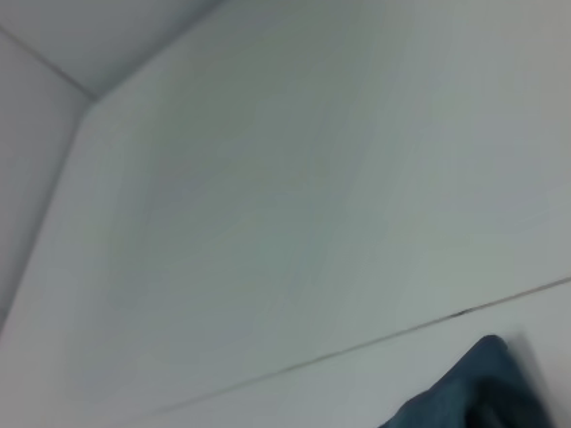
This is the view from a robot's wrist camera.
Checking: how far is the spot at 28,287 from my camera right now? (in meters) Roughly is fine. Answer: Roughly 1.04 m.
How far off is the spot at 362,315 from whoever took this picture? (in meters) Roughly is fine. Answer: Roughly 0.55 m.
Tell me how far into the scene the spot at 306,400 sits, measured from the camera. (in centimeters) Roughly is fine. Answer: Roughly 54 cm.
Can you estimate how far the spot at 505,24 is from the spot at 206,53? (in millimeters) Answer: Roughly 484 mm.
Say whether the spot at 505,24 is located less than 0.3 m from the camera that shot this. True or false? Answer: False.
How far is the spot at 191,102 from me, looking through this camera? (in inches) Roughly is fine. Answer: Roughly 38 in.
